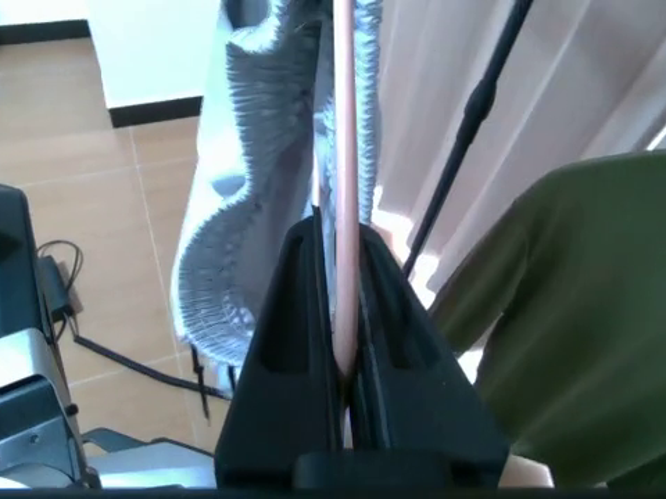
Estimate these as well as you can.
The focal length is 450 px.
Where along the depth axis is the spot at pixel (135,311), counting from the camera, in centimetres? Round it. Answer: ~130 centimetres
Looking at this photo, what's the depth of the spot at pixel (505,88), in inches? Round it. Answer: ~36 inches
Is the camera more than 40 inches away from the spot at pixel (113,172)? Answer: yes
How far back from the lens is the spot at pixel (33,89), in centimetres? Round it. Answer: ~192 centimetres
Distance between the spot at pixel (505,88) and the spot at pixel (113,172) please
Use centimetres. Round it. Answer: ~138 centimetres
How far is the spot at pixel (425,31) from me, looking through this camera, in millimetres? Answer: ~1033 millimetres
